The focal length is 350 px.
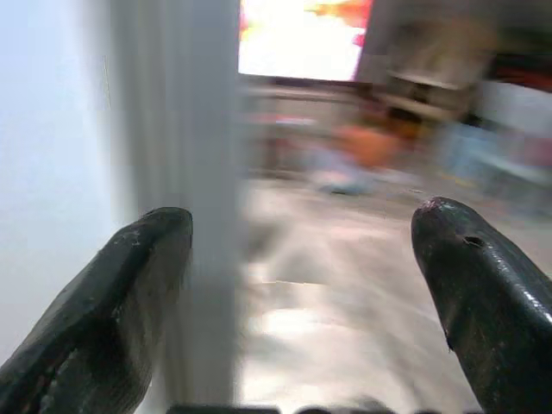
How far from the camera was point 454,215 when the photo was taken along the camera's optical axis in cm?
8.7

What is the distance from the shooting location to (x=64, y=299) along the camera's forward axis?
0.063 metres

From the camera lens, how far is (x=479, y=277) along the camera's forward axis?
0.069 meters

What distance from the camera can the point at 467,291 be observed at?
73 mm

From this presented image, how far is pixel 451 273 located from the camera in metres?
0.079

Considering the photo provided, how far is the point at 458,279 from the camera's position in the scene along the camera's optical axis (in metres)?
0.076

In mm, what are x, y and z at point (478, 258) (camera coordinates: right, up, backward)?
(41, -11, -71)

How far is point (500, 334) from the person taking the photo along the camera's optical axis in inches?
2.47

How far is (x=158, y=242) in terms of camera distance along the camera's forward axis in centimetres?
7.5

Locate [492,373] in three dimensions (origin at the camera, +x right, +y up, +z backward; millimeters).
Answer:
(41, -32, -66)

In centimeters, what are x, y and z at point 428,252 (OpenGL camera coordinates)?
(4.0, -1.2, -9.3)

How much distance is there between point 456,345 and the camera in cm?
7.8
